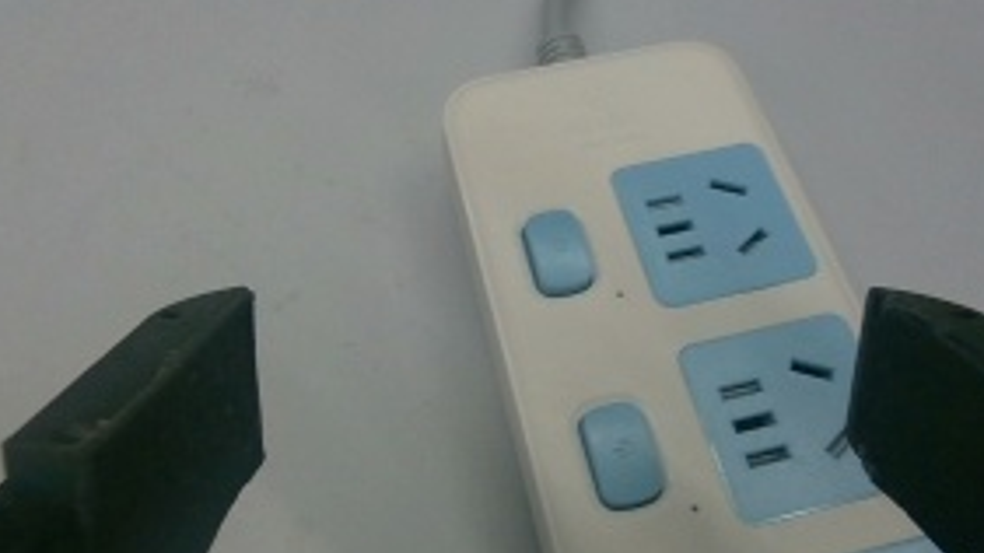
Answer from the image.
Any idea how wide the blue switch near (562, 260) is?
About 12 mm.
